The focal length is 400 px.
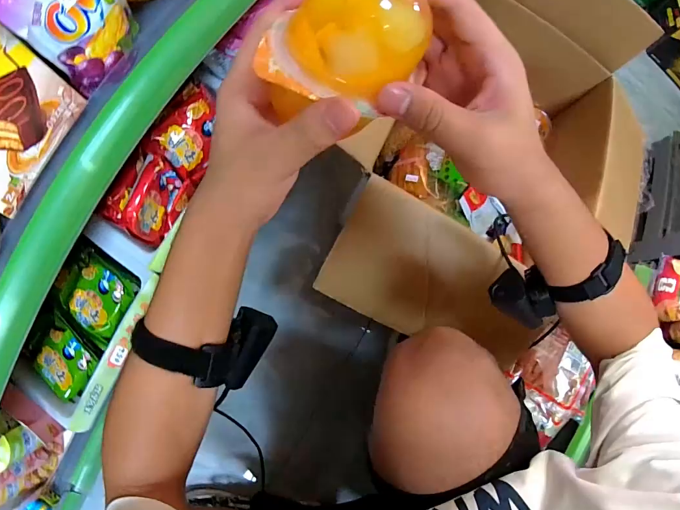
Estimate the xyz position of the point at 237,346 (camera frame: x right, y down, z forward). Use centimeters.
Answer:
(-8.1, 7.3, 30.6)

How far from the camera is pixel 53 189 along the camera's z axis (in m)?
0.231

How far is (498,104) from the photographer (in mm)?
196

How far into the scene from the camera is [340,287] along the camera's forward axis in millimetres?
491

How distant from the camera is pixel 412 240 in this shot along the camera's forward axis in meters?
0.471

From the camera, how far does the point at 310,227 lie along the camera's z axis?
718mm

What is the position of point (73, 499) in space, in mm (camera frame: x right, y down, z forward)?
(-422, 400, 448)

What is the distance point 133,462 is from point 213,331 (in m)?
0.121

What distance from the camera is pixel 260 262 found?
27.36 inches

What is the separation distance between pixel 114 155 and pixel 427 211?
1.118 feet

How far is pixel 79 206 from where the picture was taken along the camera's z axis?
250 millimetres

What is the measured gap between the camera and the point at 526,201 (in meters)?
0.233

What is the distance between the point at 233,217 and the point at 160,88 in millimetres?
137

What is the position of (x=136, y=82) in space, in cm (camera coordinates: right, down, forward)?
(-15.2, -13.4, 25.5)

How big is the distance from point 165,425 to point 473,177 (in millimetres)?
264

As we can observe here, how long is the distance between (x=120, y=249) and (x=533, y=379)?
0.691 metres

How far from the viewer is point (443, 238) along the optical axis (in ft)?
1.536
